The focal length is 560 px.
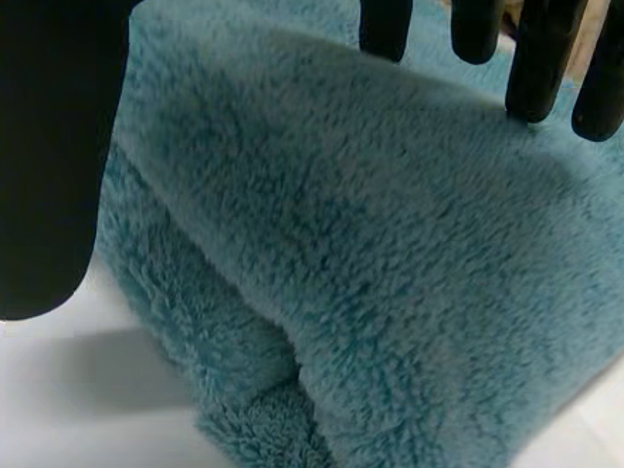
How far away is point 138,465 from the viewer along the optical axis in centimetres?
12.4

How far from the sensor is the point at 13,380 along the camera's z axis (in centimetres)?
13.1

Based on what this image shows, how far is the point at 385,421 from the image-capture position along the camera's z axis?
0.100m

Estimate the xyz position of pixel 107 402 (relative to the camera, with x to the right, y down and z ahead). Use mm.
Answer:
(-48, 39, 133)

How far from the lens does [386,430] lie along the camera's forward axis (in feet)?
0.327

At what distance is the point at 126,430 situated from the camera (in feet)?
0.425

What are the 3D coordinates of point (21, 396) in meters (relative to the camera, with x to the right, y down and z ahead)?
(-0.064, 0.036, 0.128)

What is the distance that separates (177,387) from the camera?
0.462 ft

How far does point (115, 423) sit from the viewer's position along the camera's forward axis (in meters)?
0.130

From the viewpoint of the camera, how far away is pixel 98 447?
0.124m

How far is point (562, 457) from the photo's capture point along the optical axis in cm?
16.3
